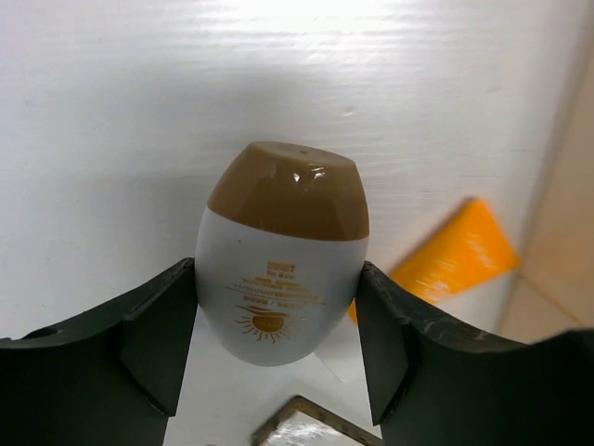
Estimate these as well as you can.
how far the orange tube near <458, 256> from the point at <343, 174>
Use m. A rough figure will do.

They're about 0.09 meters apart.

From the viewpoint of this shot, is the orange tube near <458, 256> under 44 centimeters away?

yep

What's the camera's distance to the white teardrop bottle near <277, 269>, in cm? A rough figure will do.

11 centimeters from the camera.

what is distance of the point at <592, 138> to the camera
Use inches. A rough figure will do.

6 inches from the camera.

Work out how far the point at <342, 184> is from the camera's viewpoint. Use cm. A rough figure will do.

I'd estimate 12 centimeters.

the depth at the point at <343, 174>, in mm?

Approximately 121 millimeters.

